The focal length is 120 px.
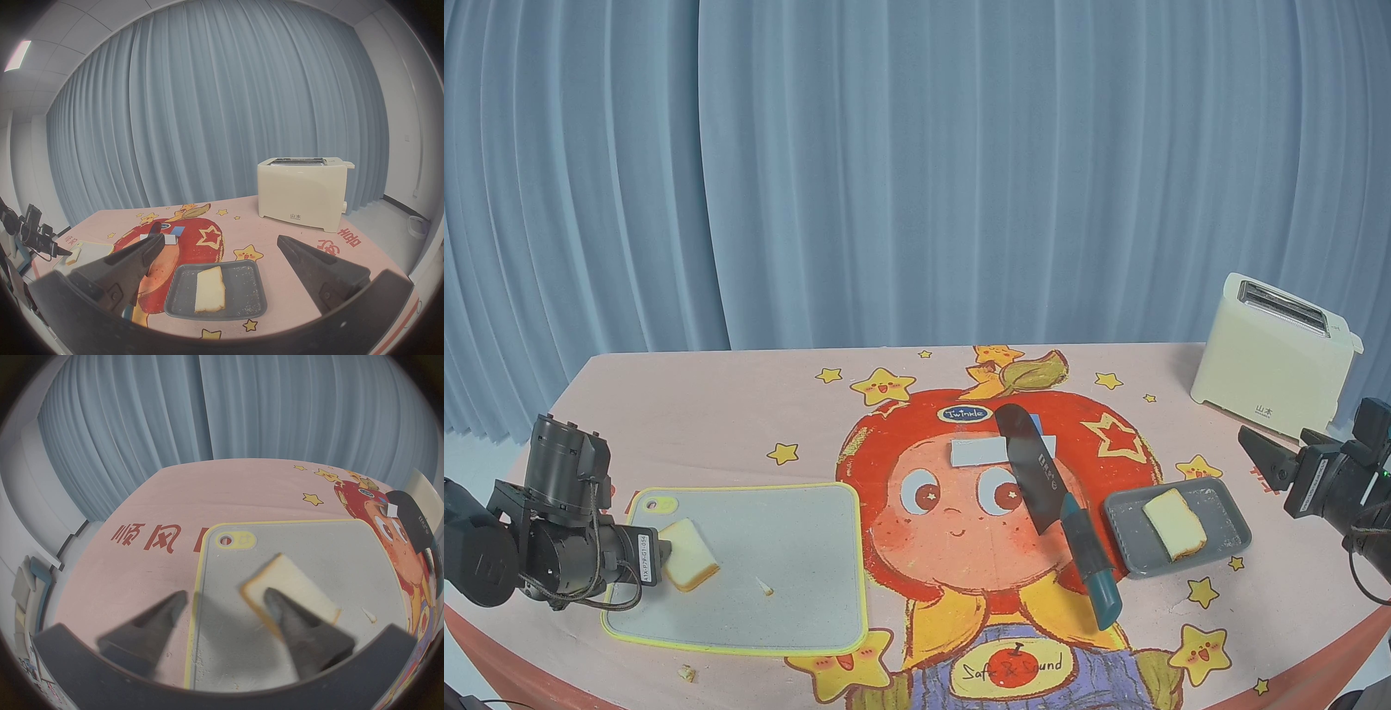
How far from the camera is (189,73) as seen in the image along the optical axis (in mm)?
773

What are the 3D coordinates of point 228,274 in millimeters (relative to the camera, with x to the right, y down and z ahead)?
(13, 180, 186)

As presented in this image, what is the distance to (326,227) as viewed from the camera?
217 mm

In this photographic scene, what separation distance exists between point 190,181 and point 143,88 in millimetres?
988

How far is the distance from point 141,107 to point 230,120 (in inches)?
31.91

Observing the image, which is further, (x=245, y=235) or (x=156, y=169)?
(x=156, y=169)

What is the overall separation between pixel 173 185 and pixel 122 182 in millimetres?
617

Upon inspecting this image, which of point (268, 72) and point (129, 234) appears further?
point (268, 72)

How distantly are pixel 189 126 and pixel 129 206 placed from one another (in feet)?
3.648

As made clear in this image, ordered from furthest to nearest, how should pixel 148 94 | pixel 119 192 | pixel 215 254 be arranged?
pixel 119 192
pixel 148 94
pixel 215 254

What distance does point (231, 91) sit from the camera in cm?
81.3

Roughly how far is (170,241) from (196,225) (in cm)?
10.1

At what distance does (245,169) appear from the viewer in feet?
3.202

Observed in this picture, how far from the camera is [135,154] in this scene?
3.193 feet

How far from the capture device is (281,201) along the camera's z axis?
286mm

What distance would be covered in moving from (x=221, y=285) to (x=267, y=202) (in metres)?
0.231

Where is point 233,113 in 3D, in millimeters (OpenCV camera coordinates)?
(91, -497, 862)

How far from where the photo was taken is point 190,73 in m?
0.768

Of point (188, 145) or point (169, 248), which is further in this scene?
point (188, 145)

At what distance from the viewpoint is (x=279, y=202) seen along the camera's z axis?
0.956ft

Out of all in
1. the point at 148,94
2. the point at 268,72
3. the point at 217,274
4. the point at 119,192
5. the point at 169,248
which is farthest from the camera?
the point at 119,192

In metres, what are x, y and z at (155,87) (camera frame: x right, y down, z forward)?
(-0.580, -0.791, 0.815)

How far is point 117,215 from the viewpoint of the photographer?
49.1 centimetres
